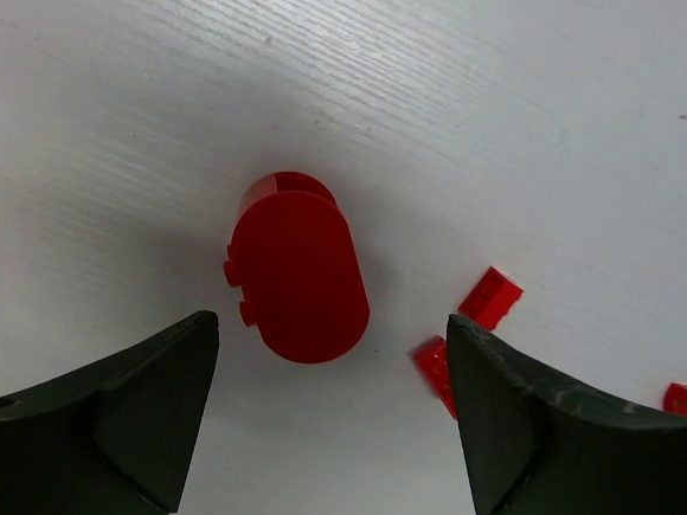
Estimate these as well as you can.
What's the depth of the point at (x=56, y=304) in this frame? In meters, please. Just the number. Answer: 0.176
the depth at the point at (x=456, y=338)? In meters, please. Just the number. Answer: 0.133
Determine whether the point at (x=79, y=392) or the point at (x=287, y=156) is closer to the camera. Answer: point at (x=79, y=392)
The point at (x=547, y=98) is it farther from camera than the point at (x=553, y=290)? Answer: no
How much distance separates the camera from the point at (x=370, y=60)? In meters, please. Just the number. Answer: 0.162
